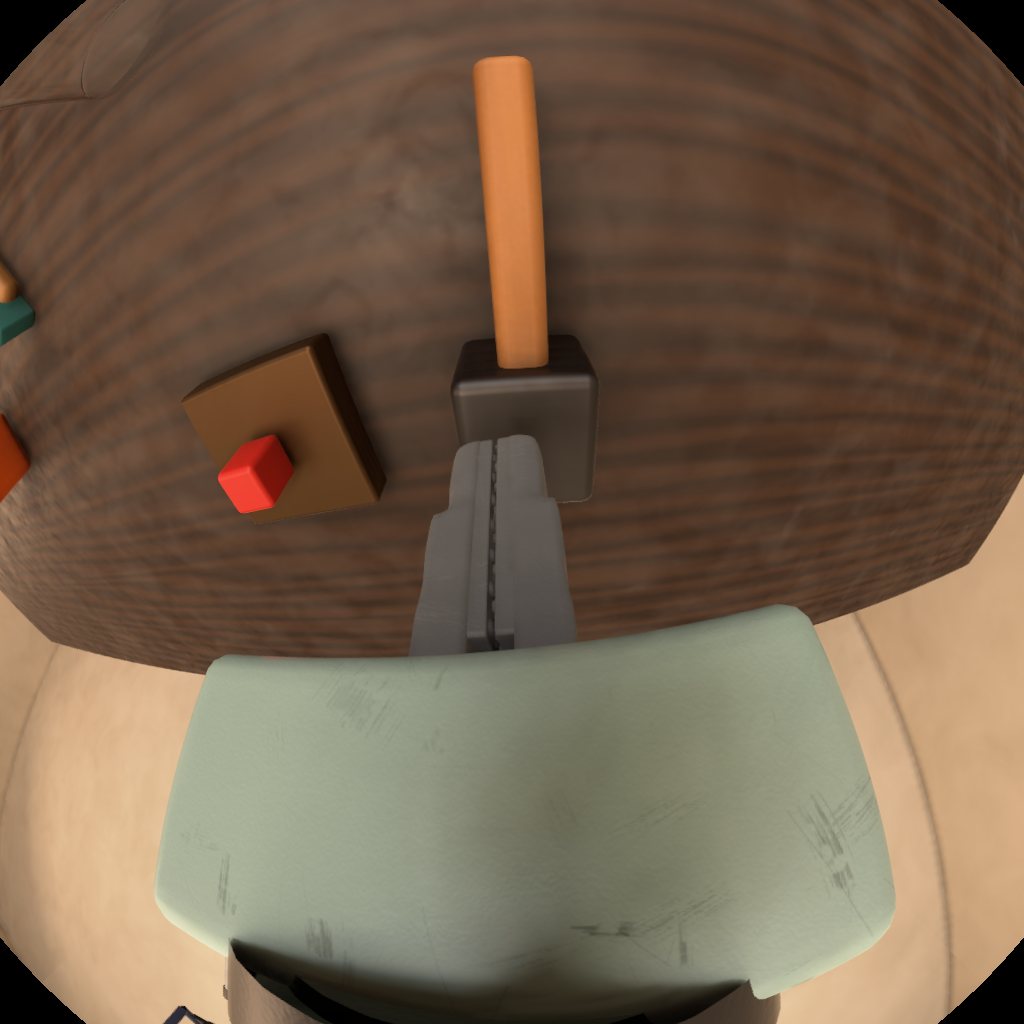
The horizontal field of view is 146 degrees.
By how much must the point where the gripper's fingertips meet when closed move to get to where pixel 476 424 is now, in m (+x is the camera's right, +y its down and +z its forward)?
(-0.009, 0.000, 0.005)

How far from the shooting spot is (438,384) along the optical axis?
181 millimetres

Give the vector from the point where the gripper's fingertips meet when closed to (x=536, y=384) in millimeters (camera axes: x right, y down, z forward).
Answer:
(12, -11, -4)

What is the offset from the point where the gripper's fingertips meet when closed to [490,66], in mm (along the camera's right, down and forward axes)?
(-2, -97, -68)

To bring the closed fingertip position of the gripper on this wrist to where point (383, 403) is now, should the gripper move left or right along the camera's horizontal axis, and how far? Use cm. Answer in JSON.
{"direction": "left", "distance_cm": 6.0}

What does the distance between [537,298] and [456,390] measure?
0.134 feet

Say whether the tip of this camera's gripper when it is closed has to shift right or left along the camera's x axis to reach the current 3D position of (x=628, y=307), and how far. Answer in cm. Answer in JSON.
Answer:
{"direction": "right", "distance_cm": 5.5}

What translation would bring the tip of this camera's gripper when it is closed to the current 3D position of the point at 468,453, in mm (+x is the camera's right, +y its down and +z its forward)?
(-8, 16, -29)

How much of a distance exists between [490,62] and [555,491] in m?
0.156

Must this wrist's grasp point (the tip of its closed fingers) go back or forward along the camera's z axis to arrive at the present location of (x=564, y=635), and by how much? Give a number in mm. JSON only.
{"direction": "back", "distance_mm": 72}

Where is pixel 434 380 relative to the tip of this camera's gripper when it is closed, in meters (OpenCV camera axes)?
(-0.033, -0.031, 0.048)

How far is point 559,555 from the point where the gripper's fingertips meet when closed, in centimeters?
7.1

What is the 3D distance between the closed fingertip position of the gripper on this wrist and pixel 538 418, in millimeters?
14

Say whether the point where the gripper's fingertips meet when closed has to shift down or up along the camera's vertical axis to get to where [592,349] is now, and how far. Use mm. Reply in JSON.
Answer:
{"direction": "up", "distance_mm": 43}

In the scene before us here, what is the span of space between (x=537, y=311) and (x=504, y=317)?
0.011 m

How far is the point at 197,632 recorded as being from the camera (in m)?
0.354

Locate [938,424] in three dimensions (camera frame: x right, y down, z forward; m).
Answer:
(0.336, -0.069, 0.181)

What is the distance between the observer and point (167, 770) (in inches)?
47.01

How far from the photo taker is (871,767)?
2.707ft

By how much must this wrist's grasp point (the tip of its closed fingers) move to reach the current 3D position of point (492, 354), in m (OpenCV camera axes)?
(-0.004, -0.029, 0.014)
